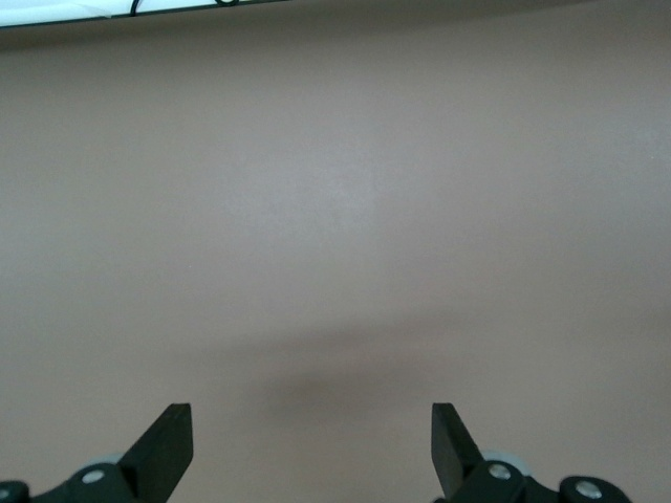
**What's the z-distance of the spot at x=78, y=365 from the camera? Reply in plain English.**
I'd say 57.6 centimetres.

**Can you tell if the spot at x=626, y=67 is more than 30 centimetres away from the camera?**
yes

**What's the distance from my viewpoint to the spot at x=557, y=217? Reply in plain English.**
Roughly 58.8 centimetres from the viewpoint.

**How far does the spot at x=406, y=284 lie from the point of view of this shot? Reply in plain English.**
Approximately 58.4 centimetres.

